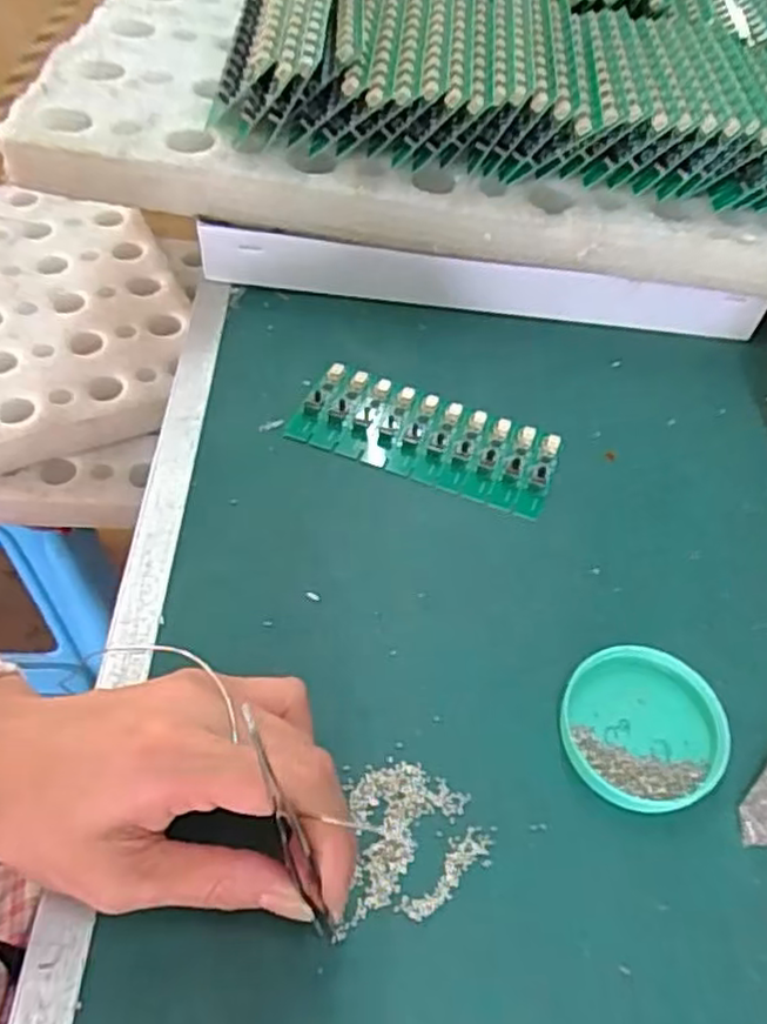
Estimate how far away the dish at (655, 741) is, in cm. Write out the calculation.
Endpoints: (559, 731), (730, 731)
Real size ≈ 7.1 cm
Size in pixels = 730 − 559 = 171 px
Focal length ≈ 780 px
Distance = focal length × real size ÷ size in pixels = 780 × 7.1 ÷ 171 = 32.4 cm
